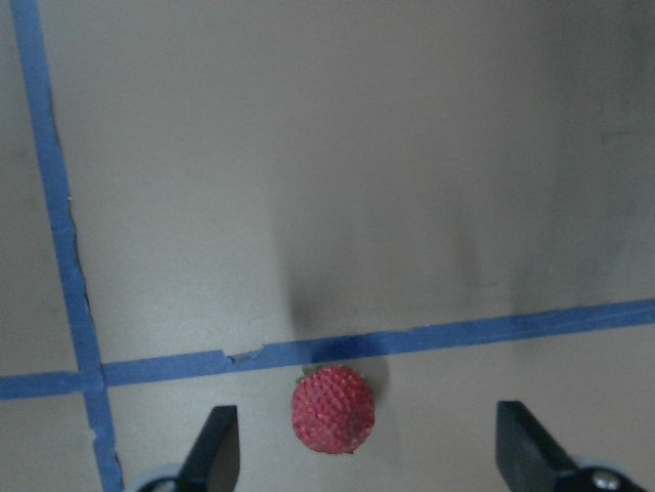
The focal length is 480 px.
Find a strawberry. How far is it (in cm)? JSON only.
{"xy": [333, 412], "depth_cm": 16.4}
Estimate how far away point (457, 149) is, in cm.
17.7
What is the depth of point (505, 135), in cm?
17.6
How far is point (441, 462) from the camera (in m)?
0.193
